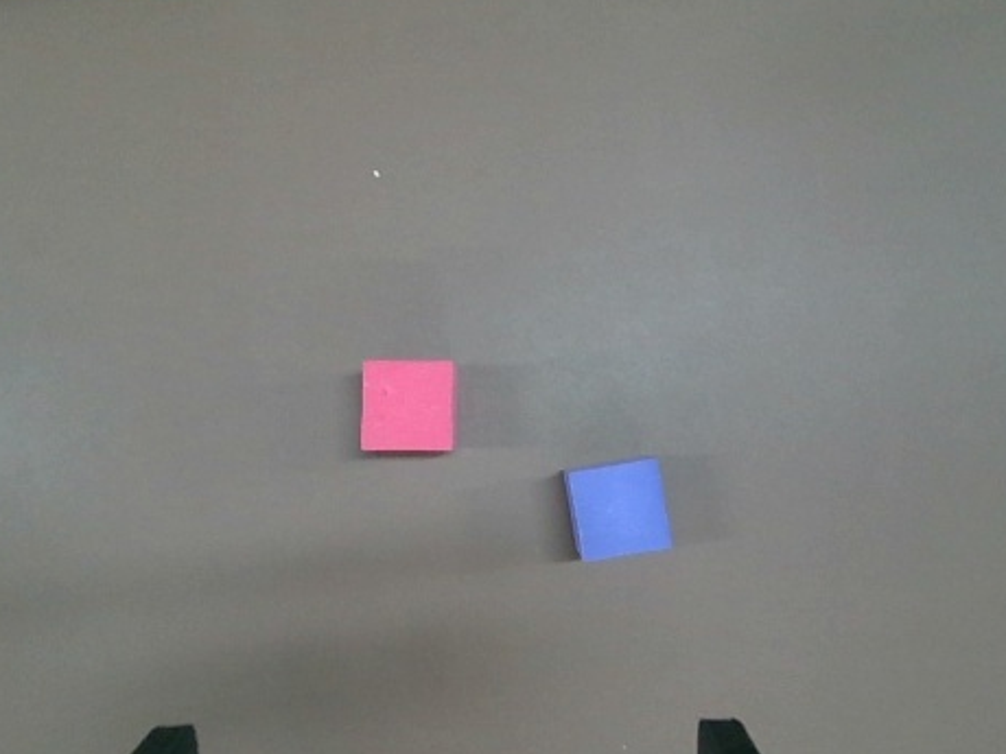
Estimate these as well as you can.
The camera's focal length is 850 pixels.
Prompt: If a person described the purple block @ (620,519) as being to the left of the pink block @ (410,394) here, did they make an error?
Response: yes

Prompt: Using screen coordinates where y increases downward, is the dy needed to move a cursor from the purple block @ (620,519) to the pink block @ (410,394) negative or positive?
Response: negative

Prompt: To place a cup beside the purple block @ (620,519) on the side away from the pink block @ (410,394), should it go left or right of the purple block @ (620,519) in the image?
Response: right

